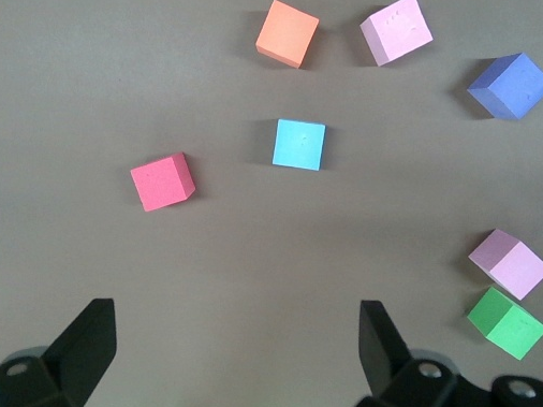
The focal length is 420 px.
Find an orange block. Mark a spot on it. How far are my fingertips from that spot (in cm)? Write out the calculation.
Where the fingertips would meet: at (237, 324), depth ≈ 16.4 cm
Orange block: at (287, 33), depth ≈ 52.1 cm
Ahead = object depth − fingertip depth = 52.1 − 16.4 = 35.7 cm
Right of the fingertips ≈ 4.0 cm
Down from the fingertips ≈ -22.9 cm
Straight-line distance = √(ahead² + right² + down²) = √(35.7² + 4.0² + (-22.9)²) = 42.6 cm
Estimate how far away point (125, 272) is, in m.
0.63
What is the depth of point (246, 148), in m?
0.60
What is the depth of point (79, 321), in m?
0.13
